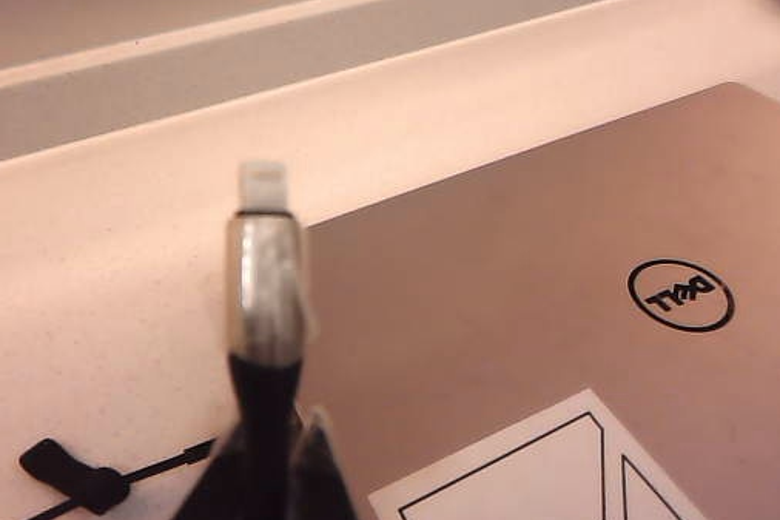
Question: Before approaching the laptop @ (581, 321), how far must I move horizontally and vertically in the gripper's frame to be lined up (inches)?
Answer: The alignment correction needed for the laptop @ (581, 321) in the gripper's frame is 4.0 in to the right and 4.5 in down.

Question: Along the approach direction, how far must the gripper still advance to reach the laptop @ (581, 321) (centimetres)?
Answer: For the fingertips to be even with the laptop @ (581, 321), the arm must advance 15.2 cm.

